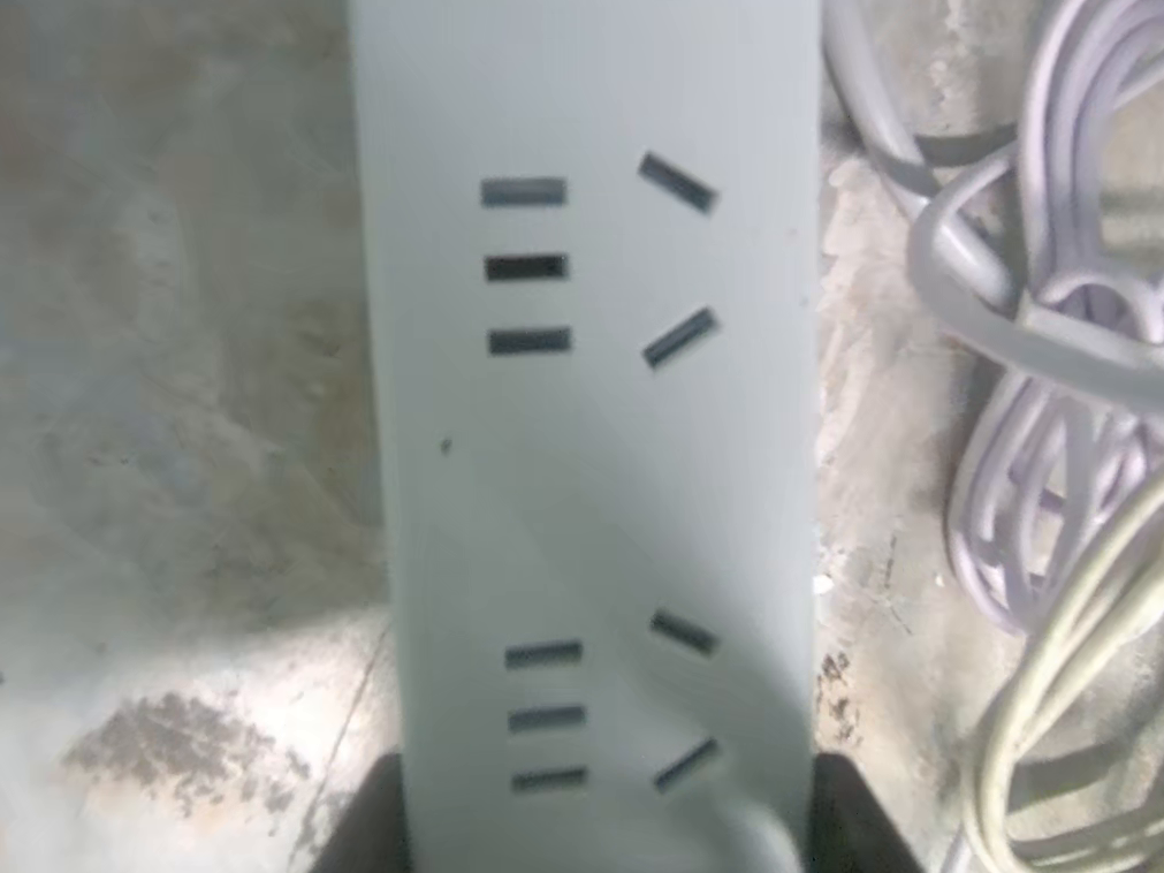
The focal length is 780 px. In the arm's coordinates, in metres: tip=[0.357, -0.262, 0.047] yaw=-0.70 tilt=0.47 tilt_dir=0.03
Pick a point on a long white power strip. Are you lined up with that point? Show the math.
Long white power strip: pixel (590, 57)
Where the gripper would land: (601, 782)
Offset right in the picture ≈ -0.005 m
Offset up in the picture ≈ 0.078 m
Picture right, in the arm's axes = (cos(yaw), sin(yaw)) = (cos(-0.70), sin(-0.70)) = (0.765, -0.644)
Picture up, in the arm's axes = (-sin(yaw), cos(yaw)) = (0.644, 0.765)
Move = offset right · picture right + offset up · picture up = -0.005 · (0.765, -0.644) + 0.078 · (0.644, 0.765) = (0.046, 0.063) m
Goal = tip + move = (0.357, -0.262) + (0.046, 0.063) = (0.403, -0.199) m
Length of the move = √(0.046² + 0.063²) = 0.078 m
Lined up (within 0.02 m)? 0.078 ≥ 0.02, so no
